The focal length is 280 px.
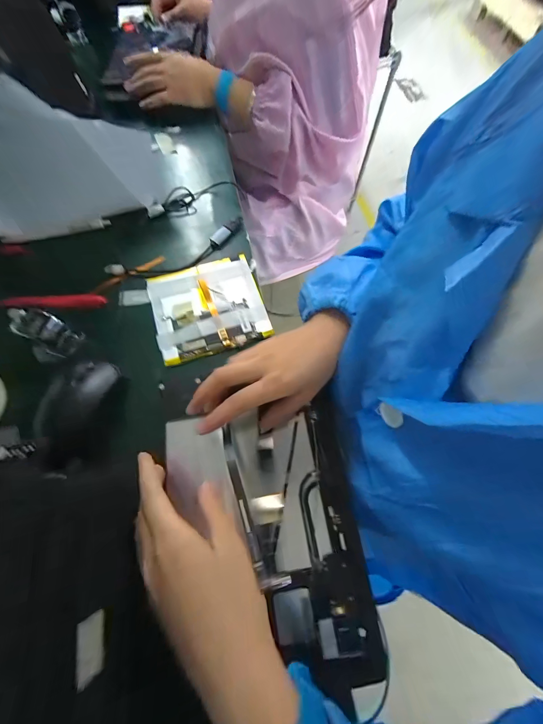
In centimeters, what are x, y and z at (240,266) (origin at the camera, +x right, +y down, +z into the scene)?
(-4.0, -12.4, 36.7)

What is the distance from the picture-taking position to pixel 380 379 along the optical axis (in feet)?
0.72

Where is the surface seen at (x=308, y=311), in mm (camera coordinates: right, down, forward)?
(37, -51, 284)

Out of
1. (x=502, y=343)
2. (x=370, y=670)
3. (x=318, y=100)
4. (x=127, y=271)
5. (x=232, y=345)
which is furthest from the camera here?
(x=318, y=100)

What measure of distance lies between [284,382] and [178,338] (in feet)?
0.52

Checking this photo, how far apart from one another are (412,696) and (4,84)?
1.12 metres

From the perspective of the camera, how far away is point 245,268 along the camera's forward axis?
1.206ft

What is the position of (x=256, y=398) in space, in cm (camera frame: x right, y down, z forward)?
(-1.2, 3.0, 22.9)

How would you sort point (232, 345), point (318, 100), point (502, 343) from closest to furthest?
point (502, 343) → point (232, 345) → point (318, 100)

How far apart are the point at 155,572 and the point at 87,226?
425mm

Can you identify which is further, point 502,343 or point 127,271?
point 127,271

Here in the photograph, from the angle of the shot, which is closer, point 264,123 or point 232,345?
point 232,345

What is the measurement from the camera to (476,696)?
54.3 centimetres

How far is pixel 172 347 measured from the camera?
321 millimetres

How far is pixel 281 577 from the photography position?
22.5cm

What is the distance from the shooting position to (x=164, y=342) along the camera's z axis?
0.32 meters

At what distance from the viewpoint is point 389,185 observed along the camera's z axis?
5.645 ft

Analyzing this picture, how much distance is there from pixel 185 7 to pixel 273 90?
14.52 inches

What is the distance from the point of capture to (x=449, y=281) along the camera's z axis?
136 mm

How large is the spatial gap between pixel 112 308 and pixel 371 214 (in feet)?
6.07

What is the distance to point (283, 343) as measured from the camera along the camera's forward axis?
0.25m

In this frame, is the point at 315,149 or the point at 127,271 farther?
the point at 315,149

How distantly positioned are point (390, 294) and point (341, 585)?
9.08 inches
